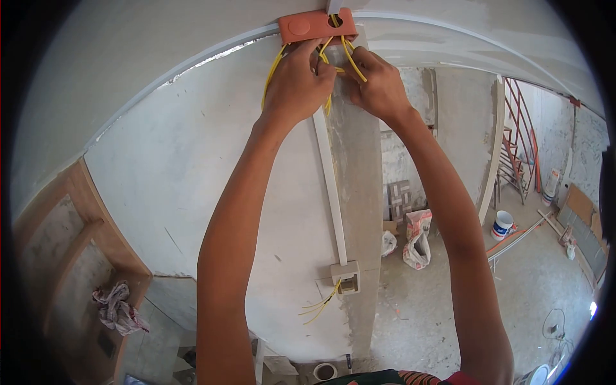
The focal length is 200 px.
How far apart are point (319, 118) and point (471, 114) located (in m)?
2.042

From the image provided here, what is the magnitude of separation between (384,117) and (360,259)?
0.395 meters

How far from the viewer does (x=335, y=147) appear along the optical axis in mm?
354

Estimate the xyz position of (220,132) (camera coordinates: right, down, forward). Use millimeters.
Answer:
(-175, -119, 327)

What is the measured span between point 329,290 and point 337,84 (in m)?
0.605

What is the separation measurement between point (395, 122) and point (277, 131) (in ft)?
0.584

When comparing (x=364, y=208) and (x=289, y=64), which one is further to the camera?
(x=364, y=208)

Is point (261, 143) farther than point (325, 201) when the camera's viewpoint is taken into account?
No

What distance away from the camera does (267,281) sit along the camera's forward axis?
556 mm

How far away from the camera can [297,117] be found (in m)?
0.206

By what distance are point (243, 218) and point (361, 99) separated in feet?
0.740

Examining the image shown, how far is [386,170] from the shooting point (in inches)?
100.20

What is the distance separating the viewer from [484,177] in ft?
4.778

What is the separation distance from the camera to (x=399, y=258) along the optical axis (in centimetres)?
217.2

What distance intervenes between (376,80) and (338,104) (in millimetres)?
104

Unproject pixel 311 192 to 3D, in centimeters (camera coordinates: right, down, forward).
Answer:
(-0.5, -0.7, 40.0)

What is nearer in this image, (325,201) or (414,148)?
(414,148)

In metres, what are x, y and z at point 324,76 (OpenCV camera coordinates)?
(0.012, -0.139, 0.199)

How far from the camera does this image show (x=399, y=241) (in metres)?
2.408

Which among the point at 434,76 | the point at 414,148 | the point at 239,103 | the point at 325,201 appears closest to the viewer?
the point at 414,148

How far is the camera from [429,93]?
1.979 metres

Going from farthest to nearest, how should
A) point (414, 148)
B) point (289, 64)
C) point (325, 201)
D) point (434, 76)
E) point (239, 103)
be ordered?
point (434, 76) > point (325, 201) > point (239, 103) > point (414, 148) > point (289, 64)

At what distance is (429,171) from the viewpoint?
25.6 cm
